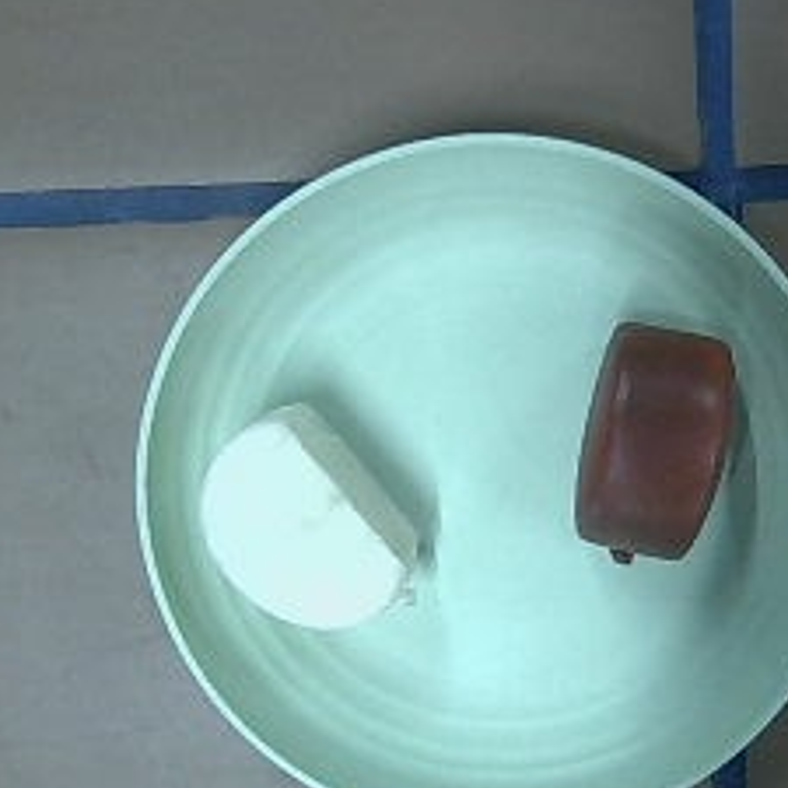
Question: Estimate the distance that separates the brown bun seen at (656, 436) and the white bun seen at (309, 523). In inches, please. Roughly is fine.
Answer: Roughly 4 in

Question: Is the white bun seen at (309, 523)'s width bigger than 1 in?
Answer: Yes

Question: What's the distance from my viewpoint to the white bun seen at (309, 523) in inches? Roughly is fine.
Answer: Roughly 17 in

